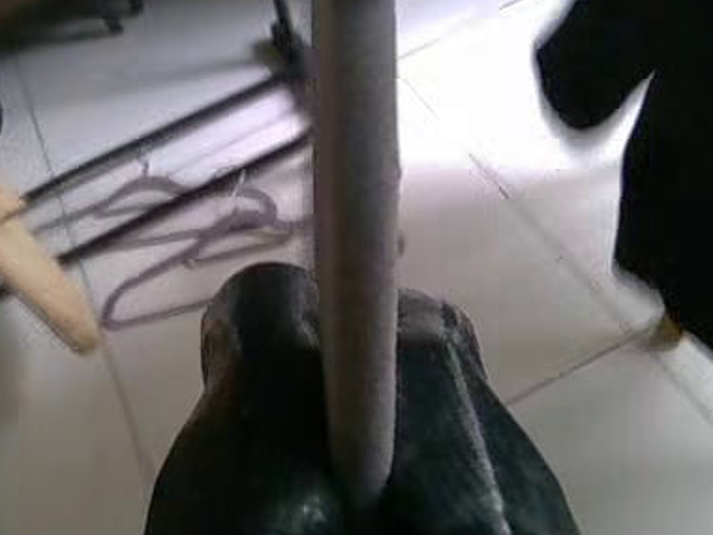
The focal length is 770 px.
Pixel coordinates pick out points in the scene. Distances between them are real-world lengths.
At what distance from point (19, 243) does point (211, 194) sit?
36.3cm

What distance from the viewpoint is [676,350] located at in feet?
2.856

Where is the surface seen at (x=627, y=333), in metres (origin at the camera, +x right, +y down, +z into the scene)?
(0.292, 0.070, 0.873)

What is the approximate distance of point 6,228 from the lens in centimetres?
66.9

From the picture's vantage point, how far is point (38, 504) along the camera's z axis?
2.728 feet

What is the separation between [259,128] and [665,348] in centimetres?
59.8

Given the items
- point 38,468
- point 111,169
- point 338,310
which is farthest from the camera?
point 111,169

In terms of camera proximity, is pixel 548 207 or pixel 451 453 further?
pixel 548 207

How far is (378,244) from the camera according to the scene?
0.055 metres

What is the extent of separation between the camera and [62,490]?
0.836m

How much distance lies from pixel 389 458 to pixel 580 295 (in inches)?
34.34

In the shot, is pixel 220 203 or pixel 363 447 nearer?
pixel 363 447

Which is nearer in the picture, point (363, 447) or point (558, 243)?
point (363, 447)

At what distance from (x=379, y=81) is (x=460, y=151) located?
0.989 metres

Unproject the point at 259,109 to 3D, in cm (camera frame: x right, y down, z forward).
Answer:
(-14.5, -23.5, 111.8)

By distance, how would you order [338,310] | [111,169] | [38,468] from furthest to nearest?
[111,169], [38,468], [338,310]

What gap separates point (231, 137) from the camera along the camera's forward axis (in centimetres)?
109.3

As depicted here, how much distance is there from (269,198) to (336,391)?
0.966 m

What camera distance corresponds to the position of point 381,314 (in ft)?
0.189

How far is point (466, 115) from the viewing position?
1057mm

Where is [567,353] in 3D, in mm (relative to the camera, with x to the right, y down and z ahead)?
(227, 93, 868)

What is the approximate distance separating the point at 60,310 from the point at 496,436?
749mm

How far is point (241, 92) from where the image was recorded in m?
1.109
